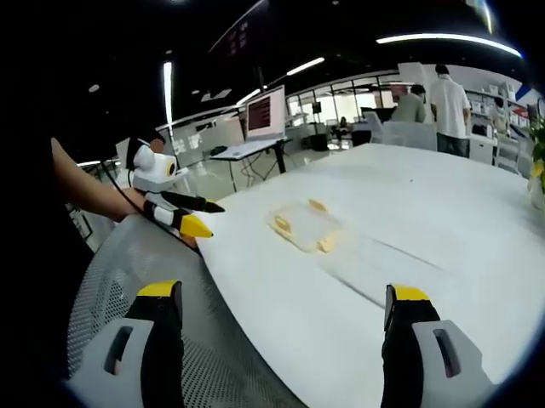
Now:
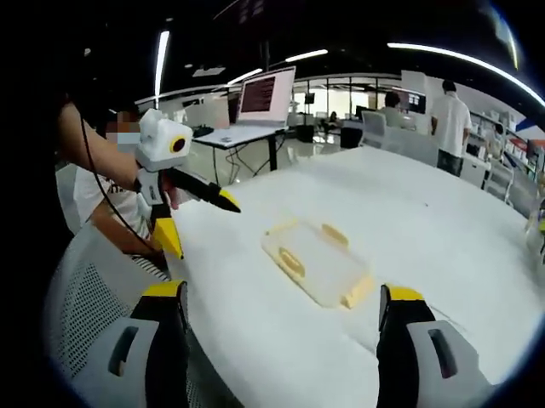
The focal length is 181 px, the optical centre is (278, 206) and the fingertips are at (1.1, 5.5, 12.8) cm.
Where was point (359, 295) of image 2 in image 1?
[334, 242]
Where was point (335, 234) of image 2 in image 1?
[318, 205]
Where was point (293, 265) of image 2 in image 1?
[283, 226]
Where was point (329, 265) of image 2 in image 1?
[311, 226]
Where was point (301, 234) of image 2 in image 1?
[294, 210]
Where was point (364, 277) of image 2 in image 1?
[339, 229]
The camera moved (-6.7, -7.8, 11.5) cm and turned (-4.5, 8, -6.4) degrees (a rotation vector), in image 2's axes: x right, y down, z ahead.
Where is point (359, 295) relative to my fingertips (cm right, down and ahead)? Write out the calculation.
In image 1: (334, 242)
Lens distortion: too large to triangulate
Estimated depth ≈ 21.2 cm
Right of the camera ≈ 11.3 cm
Down from the camera ≈ 12.5 cm
From the fingertips = (right, down, depth) − fingertips = (11.3, 12.5, 21.2) − (1.1, 5.5, 12.8) = (10.2, 7.0, 8.4) cm
Between the fingers? no
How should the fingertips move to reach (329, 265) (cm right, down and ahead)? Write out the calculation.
In image 1: (311, 226)
Lens distortion: too large to triangulate
Estimated depth ≈ 27.0 cm
Right of the camera ≈ 8.0 cm
Down from the camera ≈ 9.4 cm
From the fingertips = (right, down, depth) − fingertips = (8.0, 9.4, 27.0) − (1.1, 5.5, 12.8) = (6.9, 3.9, 14.2) cm
Between the fingers? no
